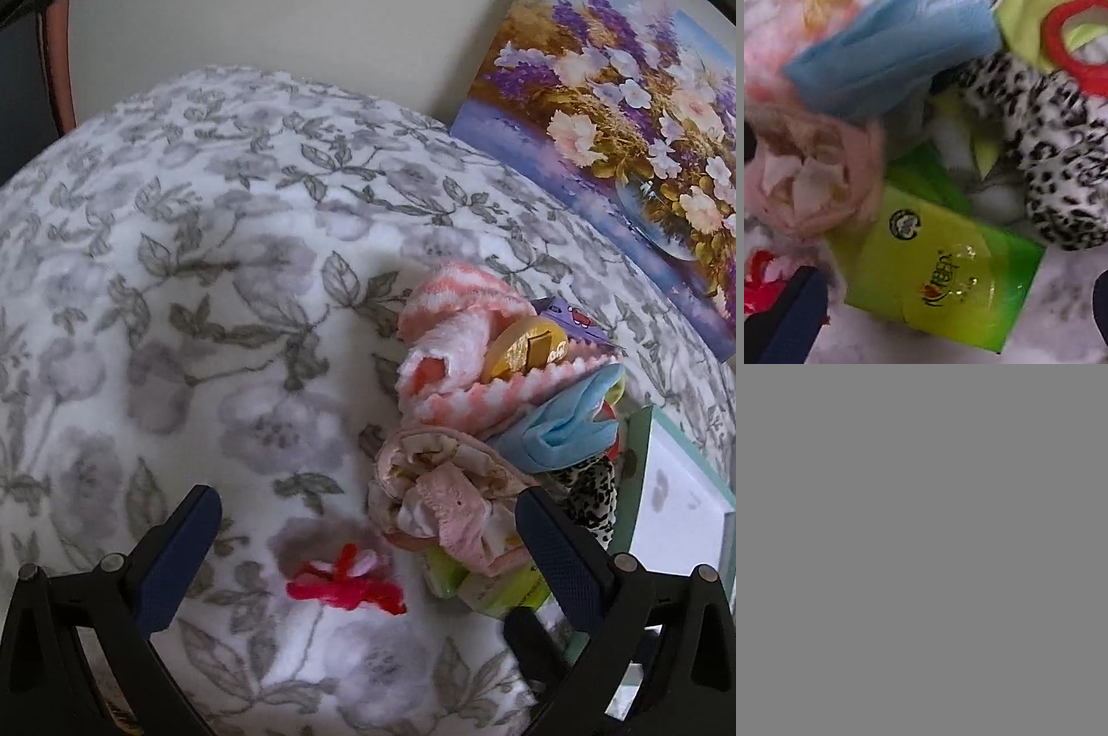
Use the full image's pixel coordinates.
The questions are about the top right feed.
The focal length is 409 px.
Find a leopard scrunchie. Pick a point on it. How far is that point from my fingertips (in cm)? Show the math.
Where the fingertips would meet: at (959, 273), depth ≈ 12.9 cm
Leopard scrunchie: at (1054, 150), depth ≈ 13.4 cm
Forward = object depth - fingertip depth = 13.4 - 12.9 = 0.5 cm
Right of the fingertips ≈ 3.2 cm
Down from the fingertips ≈ -4.0 cm
Straight-line distance = √(forward² + right² + down²) = √(0.5² + 3.2² + (-4.0)²) = 5.1 cm
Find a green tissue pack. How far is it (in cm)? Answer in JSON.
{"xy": [941, 278], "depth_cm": 14.2}
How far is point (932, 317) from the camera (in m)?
0.142
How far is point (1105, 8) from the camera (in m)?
0.195
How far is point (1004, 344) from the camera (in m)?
0.160
